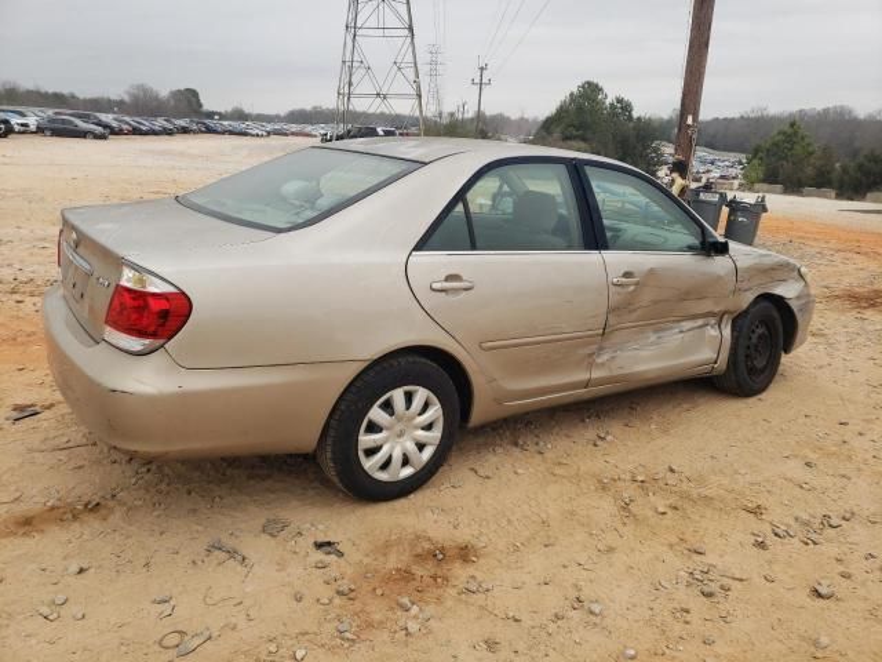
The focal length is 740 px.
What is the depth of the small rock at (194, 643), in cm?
244.5
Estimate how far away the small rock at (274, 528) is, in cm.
314.1
